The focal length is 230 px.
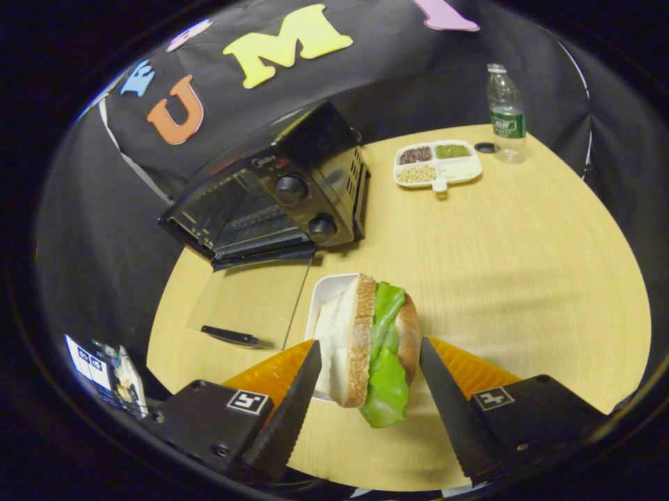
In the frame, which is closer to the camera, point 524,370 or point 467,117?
point 524,370

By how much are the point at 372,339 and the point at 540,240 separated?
240 millimetres

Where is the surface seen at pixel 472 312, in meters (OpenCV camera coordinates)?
(0.136, 0.070, 0.185)

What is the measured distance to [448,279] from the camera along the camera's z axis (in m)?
0.219

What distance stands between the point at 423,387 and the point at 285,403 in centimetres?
15.4

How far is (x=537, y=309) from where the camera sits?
0.475ft

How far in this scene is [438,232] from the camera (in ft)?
0.861

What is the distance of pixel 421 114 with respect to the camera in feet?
1.455

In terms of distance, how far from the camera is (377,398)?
3.95 inches

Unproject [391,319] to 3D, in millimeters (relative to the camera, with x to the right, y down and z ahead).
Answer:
(34, 47, 126)

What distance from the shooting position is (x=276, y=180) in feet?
0.723

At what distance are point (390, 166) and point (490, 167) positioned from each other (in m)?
0.189

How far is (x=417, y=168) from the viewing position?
1.091 ft

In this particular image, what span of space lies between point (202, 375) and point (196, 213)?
35.5 centimetres

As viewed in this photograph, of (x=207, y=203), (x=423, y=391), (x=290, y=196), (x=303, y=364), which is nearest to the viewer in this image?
(x=303, y=364)

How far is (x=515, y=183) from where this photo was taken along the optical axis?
0.791 feet

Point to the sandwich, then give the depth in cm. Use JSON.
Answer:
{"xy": [369, 340], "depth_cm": 11.7}

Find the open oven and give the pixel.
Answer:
[272, 201]

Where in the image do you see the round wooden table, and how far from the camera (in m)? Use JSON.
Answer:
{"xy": [509, 250], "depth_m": 0.198}

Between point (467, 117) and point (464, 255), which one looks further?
point (467, 117)
